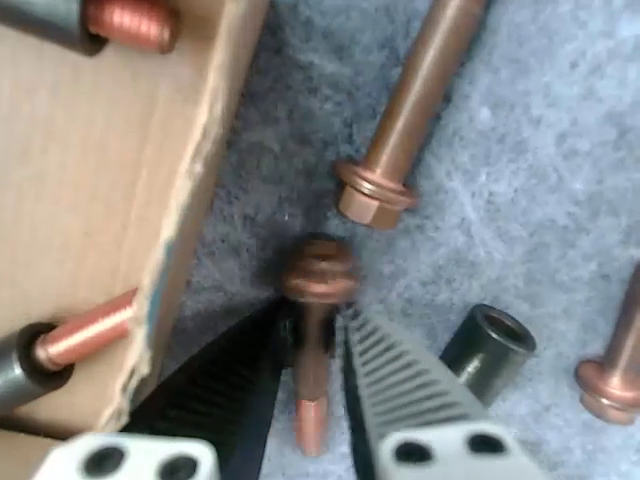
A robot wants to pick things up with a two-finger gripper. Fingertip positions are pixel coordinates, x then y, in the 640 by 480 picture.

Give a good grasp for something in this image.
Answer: [[420, 315], [537, 364]]

